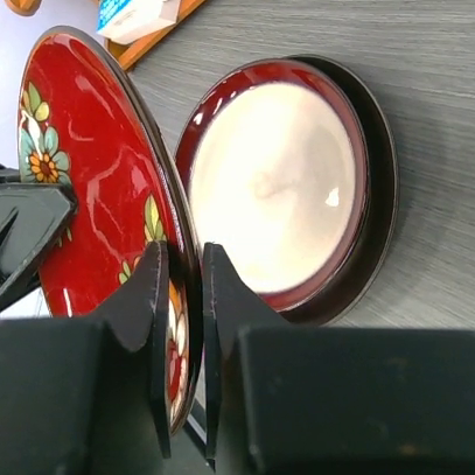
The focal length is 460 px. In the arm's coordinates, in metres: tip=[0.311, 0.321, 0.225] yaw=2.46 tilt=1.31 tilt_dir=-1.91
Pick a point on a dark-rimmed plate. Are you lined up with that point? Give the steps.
Dark-rimmed plate: pixel (379, 211)
Where the gripper would land if lowered vertically: (460, 285)
Error right in the image ~ -0.030 m
Error up in the image ~ 0.046 m
Image right, in the arm's axes = (cos(yaw), sin(yaw)) = (cos(2.46), sin(2.46)) = (-0.777, 0.630)
Image up, in the arm's axes = (-sin(yaw), cos(yaw)) = (-0.630, -0.777)
Move = error right * image right + error up * image up = -0.030 * (-0.777, 0.630) + 0.046 * (-0.630, -0.777) = (-0.006, -0.055) m
New position = tip + move = (0.311, 0.321) + (-0.006, -0.055) = (0.305, 0.266) m
Distance to move = sqrt((-0.006)**2 + (-0.055)**2) = 0.055 m
Lined up (within 0.02 m)? 0.055 >= 0.02, so no
